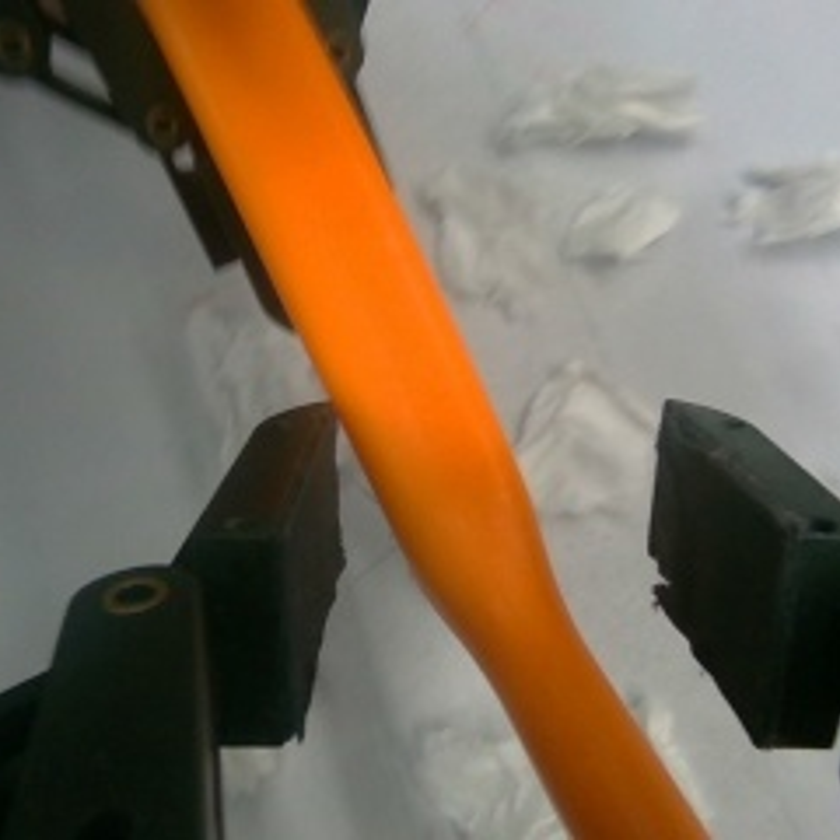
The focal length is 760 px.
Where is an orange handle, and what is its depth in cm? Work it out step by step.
Location: (243, 43)
Opposite edges: (358, 448), (481, 389)
Apparent size = sqrt((481 - 358)^2 + (448 - 389)^2) = 136 px
True size ≈ 1.6 cm
Distance from the camera = focal length * true size / apparent size = 760 * 1.6 / 136 = 8.9 cm
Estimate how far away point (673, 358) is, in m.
0.23
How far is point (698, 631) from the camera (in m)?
0.09
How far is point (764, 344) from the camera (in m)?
0.23
